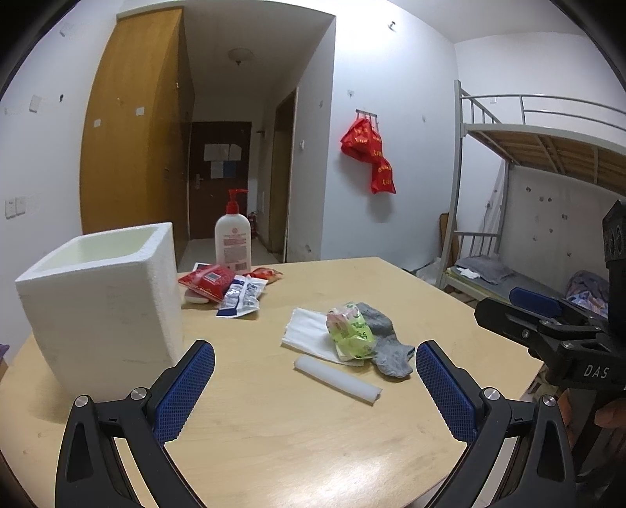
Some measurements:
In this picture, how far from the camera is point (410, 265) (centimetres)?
229 cm

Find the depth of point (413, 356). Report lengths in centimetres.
31 cm

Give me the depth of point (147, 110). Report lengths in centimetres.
105 cm

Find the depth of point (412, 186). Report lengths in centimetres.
198 cm

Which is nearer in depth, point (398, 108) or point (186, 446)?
Point (186, 446)

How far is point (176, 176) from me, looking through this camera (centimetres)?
236 cm

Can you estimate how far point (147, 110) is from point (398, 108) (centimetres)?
198 cm

